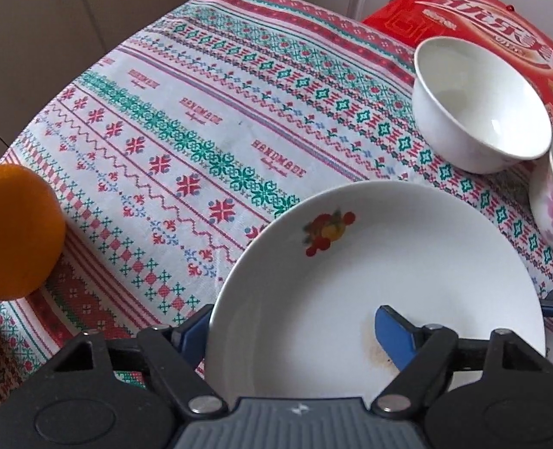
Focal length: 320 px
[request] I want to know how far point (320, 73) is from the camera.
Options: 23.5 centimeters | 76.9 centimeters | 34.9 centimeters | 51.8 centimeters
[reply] 23.5 centimeters
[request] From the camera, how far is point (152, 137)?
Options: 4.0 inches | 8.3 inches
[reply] 8.3 inches
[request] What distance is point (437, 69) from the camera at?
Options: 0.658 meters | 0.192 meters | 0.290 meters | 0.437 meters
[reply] 0.192 meters
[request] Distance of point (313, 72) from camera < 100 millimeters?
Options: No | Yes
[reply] No
